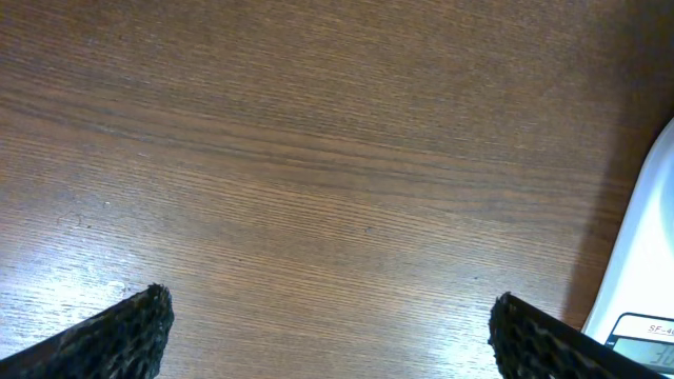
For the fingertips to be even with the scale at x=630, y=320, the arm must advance 8.5 cm.
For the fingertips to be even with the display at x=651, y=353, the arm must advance 8.1 cm.
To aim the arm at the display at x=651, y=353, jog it 20.4 cm to the right and 12.0 cm down.
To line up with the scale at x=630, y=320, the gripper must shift right.
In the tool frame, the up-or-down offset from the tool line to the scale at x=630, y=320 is 9.5 cm down.
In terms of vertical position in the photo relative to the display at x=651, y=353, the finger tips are further up.
